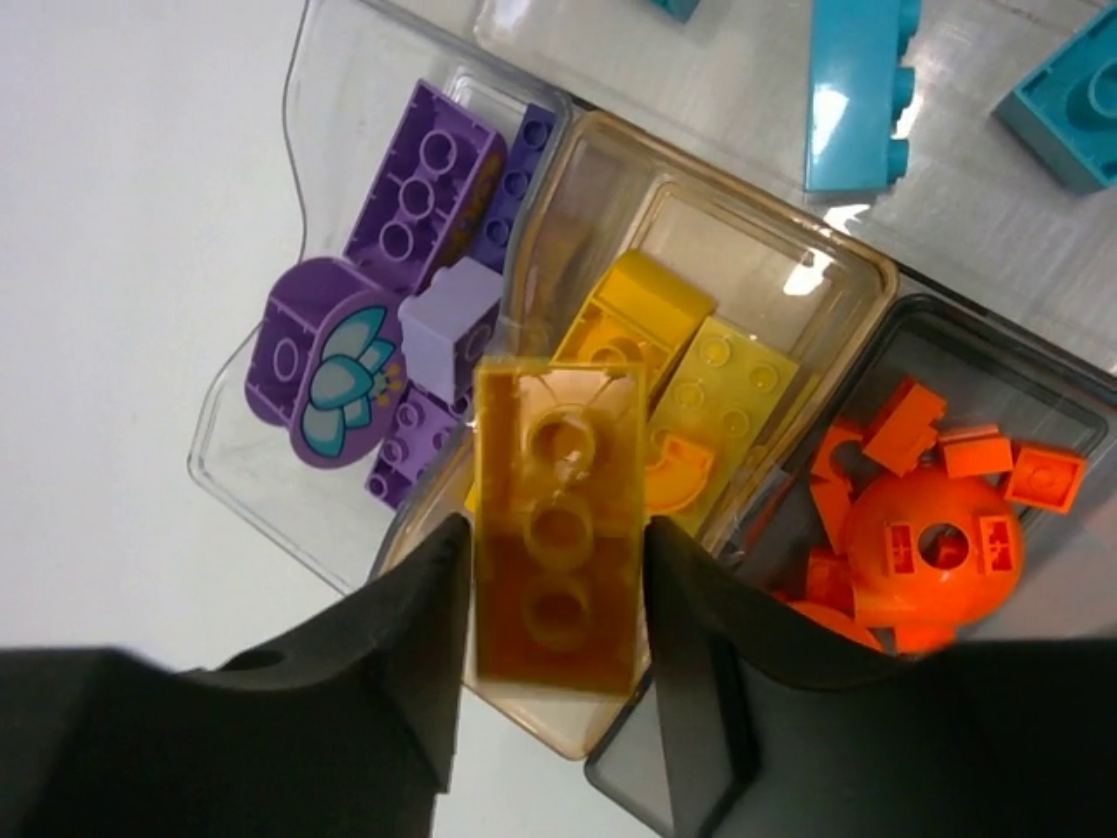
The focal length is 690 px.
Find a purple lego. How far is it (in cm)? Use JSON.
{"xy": [440, 170], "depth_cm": 21.6}
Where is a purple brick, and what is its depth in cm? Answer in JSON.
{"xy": [447, 322], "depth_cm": 20.0}
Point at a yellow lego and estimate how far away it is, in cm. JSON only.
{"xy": [561, 426], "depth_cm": 13.1}
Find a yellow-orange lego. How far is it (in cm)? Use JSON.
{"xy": [641, 313], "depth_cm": 20.3}
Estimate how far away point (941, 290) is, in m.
0.144
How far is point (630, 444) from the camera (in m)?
0.131
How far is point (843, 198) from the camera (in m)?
0.194
